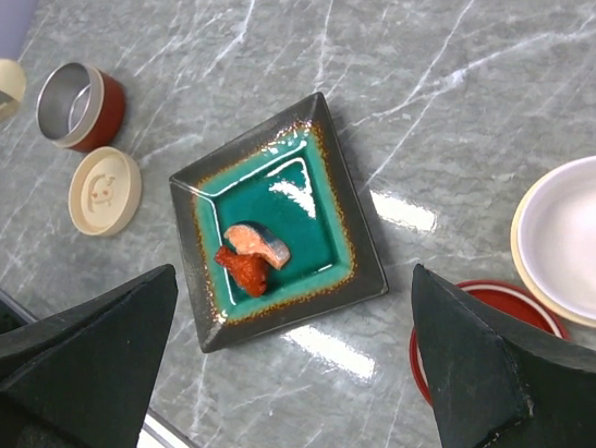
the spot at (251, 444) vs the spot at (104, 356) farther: The spot at (251, 444)
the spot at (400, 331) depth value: 0.374 m
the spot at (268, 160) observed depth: 0.449 m
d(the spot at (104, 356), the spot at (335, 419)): 0.334 m
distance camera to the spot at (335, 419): 0.388 m
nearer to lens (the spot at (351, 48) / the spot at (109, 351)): The spot at (109, 351)
